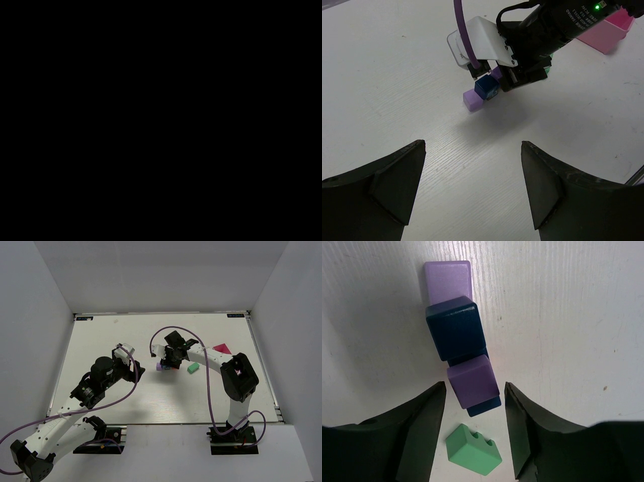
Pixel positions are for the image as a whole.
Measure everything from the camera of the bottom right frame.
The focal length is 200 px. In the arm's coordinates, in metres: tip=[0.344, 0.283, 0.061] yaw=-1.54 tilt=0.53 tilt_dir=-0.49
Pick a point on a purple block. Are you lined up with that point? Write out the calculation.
Purple block: at (472, 378)
Spot straight below the gripper: (474, 386)
Offset right in the picture ≈ -0.005 m
Offset up in the picture ≈ 0.014 m
Picture right, in the arm's axes = (cos(yaw), sin(yaw)) = (cos(-1.54), sin(-1.54)) = (0.031, -1.000)
Picture up, in the arm's axes = (-sin(yaw), cos(yaw)) = (1.000, 0.031)
Move = offset right × picture right + offset up × picture up = -0.005 × (0.031, -1.000) + 0.014 × (1.000, 0.031) = (0.014, 0.005) m
Target = tip + move = (0.344, 0.283) + (0.014, 0.005) = (0.358, 0.288) m
Length of the move = √(0.014² + 0.005²) = 0.015 m
Lined up (within 0.02 m)? 0.015 < 0.02, so yes
